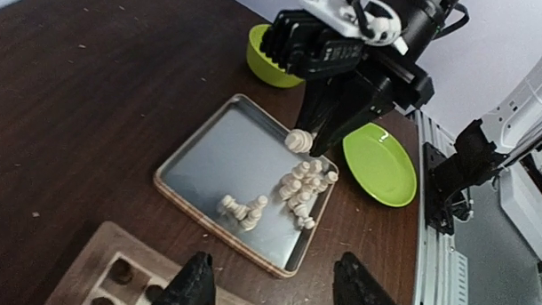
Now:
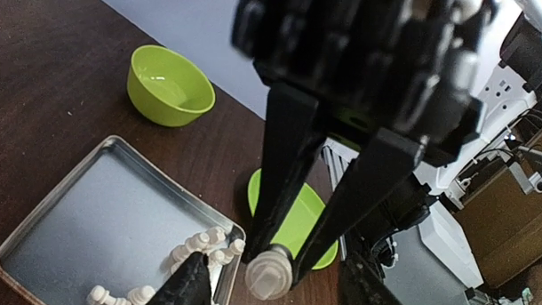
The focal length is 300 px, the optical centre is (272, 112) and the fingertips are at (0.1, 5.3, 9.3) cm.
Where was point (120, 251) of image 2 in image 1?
[244, 175]
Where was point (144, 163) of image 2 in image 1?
[263, 114]
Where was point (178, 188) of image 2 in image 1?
[288, 133]
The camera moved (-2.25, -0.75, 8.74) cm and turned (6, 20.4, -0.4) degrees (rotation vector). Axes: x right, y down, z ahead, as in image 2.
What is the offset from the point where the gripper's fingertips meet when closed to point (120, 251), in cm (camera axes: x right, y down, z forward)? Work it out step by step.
Same point in image 1: (244, 175)
Lens distortion: too large to triangulate
Depth ≈ 19.9 cm
Right of the camera ≈ -12.0 cm
Down from the camera ≈ 11.0 cm
From the fingertips = (right, down, depth) − fingertips = (-12.0, 11.0, 19.9) − (0.1, 5.3, 9.3) = (-12.1, 5.7, 10.6) cm
Between the fingers? no
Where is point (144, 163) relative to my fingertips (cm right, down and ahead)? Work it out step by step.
Same point in image 1: (263, 114)
Lens distortion: too large to triangulate
Depth ≈ 27.0 cm
Right of the camera ≈ -12.4 cm
Down from the camera ≈ 5.0 cm
From the fingertips = (right, down, depth) − fingertips = (-12.4, 5.0, 27.0) − (0.1, 5.3, 9.3) = (-12.5, -0.3, 17.7) cm
Between the fingers? no
